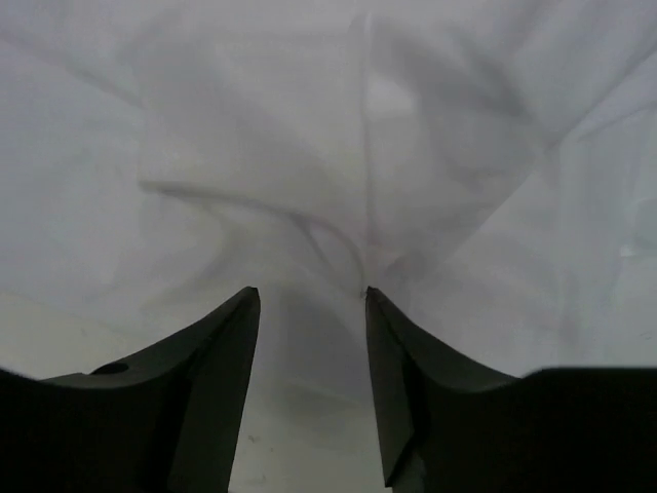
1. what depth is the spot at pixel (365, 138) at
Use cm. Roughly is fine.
roughly 18 centimeters
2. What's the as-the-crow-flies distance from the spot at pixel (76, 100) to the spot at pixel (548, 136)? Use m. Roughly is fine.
roughly 0.21 meters
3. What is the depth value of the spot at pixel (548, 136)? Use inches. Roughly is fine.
roughly 7 inches
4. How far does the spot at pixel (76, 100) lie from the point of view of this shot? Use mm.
roughly 184 millimeters
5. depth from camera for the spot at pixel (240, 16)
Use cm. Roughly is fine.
roughly 17 centimeters
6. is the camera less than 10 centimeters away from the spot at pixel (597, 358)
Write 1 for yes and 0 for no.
0
